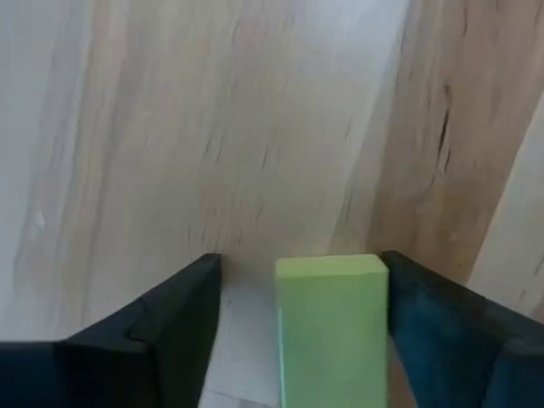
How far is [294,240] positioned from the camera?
99 millimetres

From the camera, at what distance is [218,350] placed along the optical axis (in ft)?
0.341

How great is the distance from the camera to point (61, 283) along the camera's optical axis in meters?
0.099

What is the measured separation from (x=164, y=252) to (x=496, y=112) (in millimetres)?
94

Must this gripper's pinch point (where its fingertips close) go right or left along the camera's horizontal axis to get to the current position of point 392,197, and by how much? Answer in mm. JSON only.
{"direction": "right", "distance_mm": 22}

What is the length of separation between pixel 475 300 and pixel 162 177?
77 mm

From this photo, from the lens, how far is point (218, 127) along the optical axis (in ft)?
0.305

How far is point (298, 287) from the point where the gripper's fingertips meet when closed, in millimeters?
26

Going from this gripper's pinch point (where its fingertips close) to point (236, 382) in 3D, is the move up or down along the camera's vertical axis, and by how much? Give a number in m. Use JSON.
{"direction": "down", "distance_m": 0.032}

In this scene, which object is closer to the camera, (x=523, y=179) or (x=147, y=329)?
(x=147, y=329)

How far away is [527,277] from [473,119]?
48mm

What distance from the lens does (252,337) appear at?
104 mm

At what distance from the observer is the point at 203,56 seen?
0.090 m

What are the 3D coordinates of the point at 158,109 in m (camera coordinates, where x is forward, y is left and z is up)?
(0.092, 0.028, 0.024)

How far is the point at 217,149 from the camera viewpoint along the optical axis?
9.4 cm

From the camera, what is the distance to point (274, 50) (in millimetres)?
90

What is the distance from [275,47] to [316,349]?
73mm

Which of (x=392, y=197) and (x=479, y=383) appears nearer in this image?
(x=479, y=383)

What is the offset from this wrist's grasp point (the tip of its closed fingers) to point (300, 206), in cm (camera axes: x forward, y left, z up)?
(-1.2, 0.2, 1.9)

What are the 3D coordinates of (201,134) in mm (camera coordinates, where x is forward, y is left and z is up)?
(93, 18, 18)

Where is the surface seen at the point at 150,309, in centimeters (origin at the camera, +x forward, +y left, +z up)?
(6.9, 2.3, -2.0)

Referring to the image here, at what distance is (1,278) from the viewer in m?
0.098

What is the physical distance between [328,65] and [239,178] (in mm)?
36

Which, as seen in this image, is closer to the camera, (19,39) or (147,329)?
(147,329)

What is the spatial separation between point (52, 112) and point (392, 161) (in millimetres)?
87
